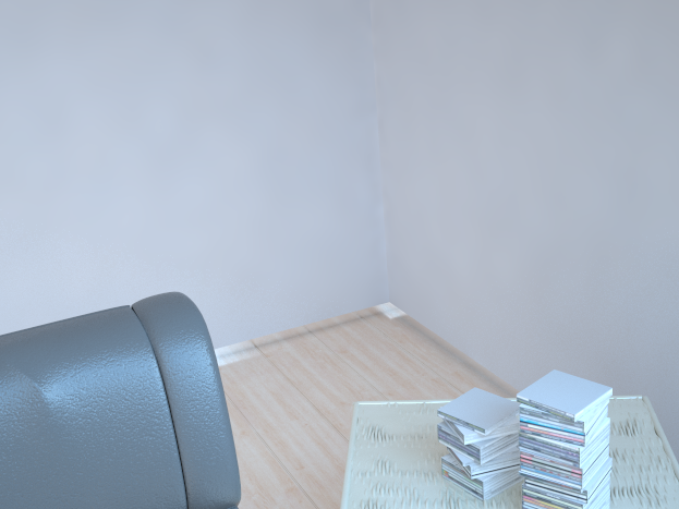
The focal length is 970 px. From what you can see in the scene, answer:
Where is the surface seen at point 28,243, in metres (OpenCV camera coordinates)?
(-1.14, -0.04, 3.49)

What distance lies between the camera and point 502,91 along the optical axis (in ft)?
10.3

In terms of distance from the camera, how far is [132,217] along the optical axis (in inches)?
143

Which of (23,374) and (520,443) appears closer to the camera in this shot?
(23,374)

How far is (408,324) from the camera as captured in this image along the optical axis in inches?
162

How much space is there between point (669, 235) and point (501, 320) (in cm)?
94

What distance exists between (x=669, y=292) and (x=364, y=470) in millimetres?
1002

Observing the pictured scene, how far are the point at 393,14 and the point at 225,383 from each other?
5.04ft

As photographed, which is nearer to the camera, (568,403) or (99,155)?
(568,403)

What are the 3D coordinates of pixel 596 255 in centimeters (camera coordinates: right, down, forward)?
(75, 1, 289)

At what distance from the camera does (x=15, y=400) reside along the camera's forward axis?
1.17 m

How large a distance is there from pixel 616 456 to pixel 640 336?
0.67 meters

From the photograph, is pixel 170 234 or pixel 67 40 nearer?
pixel 67 40

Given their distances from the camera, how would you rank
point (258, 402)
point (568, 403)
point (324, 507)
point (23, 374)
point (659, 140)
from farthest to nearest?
point (258, 402)
point (324, 507)
point (659, 140)
point (568, 403)
point (23, 374)

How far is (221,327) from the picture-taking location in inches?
155

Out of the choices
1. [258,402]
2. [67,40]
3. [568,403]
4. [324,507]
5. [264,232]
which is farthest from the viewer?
[264,232]

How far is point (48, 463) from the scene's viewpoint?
118cm

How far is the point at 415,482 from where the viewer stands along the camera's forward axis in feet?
7.08

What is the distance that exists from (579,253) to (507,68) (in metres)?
0.62

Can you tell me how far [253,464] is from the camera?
319 cm

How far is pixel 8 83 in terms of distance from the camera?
3.31 m

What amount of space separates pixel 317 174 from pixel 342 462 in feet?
4.16

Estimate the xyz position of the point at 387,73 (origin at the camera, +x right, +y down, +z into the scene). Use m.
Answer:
(0.18, -0.70, 3.81)
